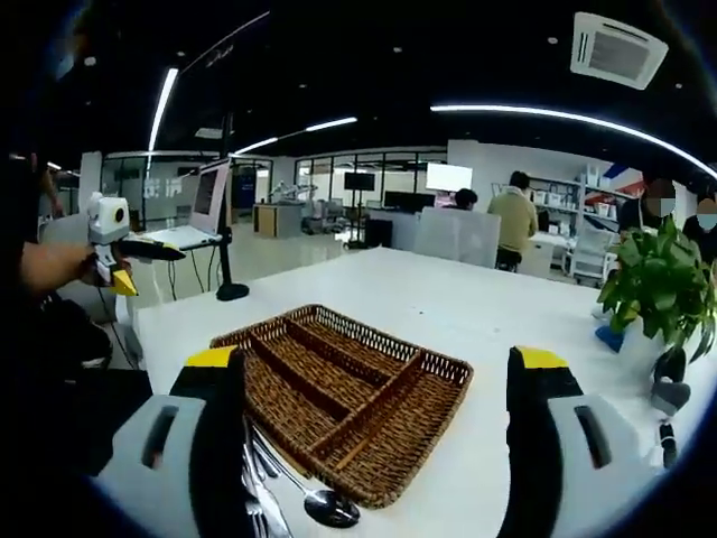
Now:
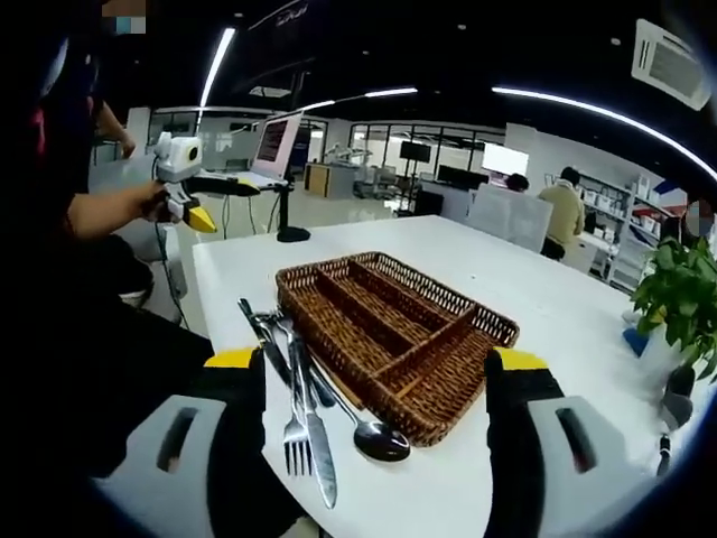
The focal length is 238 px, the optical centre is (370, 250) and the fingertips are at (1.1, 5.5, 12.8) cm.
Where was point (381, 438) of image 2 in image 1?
[327, 508]
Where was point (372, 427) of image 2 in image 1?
[319, 497]
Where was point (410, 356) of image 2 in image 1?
[350, 422]
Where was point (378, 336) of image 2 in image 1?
[318, 400]
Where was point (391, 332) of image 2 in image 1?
[328, 398]
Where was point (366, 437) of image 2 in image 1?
[315, 506]
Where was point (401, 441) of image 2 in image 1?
[347, 509]
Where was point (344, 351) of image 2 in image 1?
[278, 425]
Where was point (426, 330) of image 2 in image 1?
[369, 385]
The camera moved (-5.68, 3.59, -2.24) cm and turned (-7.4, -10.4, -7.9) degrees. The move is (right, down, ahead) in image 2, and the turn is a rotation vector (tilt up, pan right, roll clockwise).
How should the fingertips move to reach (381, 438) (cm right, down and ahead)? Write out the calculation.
Match in image 1: (327, 508)
Lens distortion: too large to triangulate
Estimated depth ≈ 17.3 cm
Right of the camera ≈ 1.1 cm
Down from the camera ≈ 17.9 cm
From the fingertips = (right, down, depth) - fingertips = (1.1, 17.9, 17.3) - (1.1, 5.5, 12.8) = (0.0, 12.4, 4.5) cm
Between the fingers? no
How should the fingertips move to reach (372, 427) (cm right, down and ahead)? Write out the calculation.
Match in image 1: (319, 497)
Lens distortion: too large to triangulate
Estimated depth ≈ 19.2 cm
Right of the camera ≈ 0.2 cm
Down from the camera ≈ 18.0 cm
From the fingertips = (right, down, depth) - fingertips = (0.2, 18.0, 19.2) - (1.1, 5.5, 12.8) = (-0.9, 12.5, 6.4) cm
Between the fingers? no
